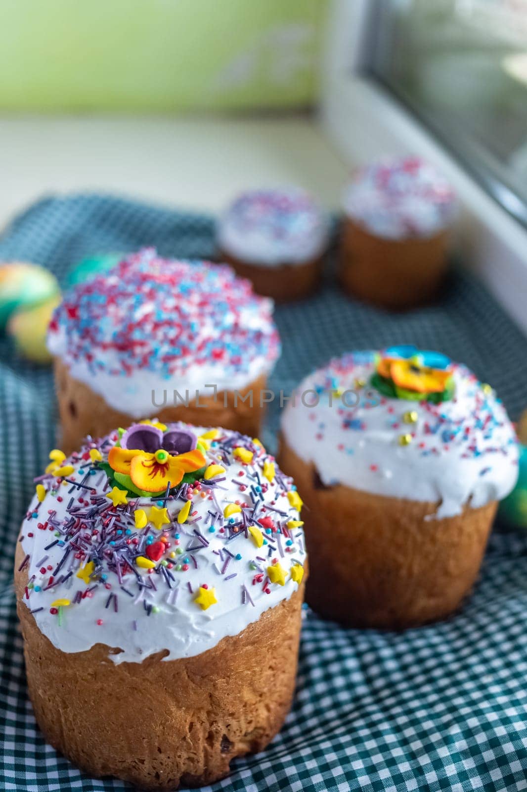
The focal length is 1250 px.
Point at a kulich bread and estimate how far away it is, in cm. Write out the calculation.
Position in the image: (160, 603)
Edge pixels: (148, 786), (173, 425)
Span in pixels = √((173 - 148)² + (786 - 425)²) = 362 px
Real span ≈ 11.7 cm
Depth = focal length · real span / span in pixels = 1250 · 11.7 / 362 = 40.4 cm
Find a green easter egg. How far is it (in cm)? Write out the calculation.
Position in the image: (32, 329)
Edge pixels: (27, 358), (39, 303)
Span in pixels = √((39 - 27)² + (358 - 303)²) = 56 px
Real span ≈ 2.8 cm
Depth = focal length · real span / span in pixels = 1250 · 2.8 / 56 = 62.5 cm
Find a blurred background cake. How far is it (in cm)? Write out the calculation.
Position in the image: (161, 348)
Edge pixels: (55, 360), (277, 333)
Span in pixels = √((277 - 55)² + (360 - 333)²) = 224 px
Real span ≈ 9.0 cm
Depth = focal length · real span / span in pixels = 1250 · 9.0 / 224 = 50.2 cm
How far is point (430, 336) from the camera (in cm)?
65.2
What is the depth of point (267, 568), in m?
0.401
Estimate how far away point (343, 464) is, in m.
0.458
